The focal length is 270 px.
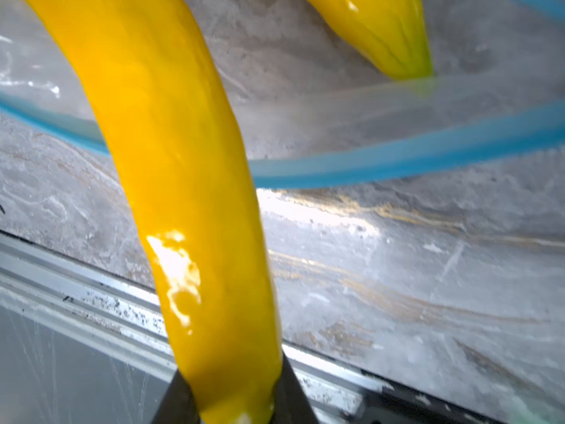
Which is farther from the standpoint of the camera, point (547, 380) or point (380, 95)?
point (547, 380)

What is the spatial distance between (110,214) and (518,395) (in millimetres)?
287

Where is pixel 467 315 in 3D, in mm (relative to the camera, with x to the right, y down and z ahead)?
(104, 55, 175)

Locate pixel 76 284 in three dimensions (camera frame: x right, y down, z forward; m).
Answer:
(-0.189, 0.062, 0.218)

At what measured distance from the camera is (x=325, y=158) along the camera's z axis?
0.508 feet

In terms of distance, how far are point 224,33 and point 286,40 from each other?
3.3 cm

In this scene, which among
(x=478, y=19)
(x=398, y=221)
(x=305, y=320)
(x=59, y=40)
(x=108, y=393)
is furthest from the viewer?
(x=108, y=393)

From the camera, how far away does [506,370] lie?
0.183 metres

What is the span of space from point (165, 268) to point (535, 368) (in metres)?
0.218

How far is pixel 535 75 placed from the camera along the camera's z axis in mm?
133

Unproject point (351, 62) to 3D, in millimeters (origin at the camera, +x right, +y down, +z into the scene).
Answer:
(33, -68, 137)

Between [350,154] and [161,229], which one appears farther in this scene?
[350,154]

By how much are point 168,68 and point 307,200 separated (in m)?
0.118

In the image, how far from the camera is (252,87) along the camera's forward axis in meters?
0.146

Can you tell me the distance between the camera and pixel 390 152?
150mm

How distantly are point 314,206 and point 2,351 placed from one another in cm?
40.7

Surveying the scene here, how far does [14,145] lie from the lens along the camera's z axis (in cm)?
17.9

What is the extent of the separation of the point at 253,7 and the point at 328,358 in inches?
8.30

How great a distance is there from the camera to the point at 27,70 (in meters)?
0.157

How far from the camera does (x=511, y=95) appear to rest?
136 millimetres

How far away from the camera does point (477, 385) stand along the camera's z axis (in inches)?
7.45

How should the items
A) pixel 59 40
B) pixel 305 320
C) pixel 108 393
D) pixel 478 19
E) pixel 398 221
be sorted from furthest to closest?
pixel 108 393 > pixel 305 320 > pixel 398 221 > pixel 478 19 > pixel 59 40

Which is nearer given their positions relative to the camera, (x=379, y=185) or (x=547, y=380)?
(x=379, y=185)
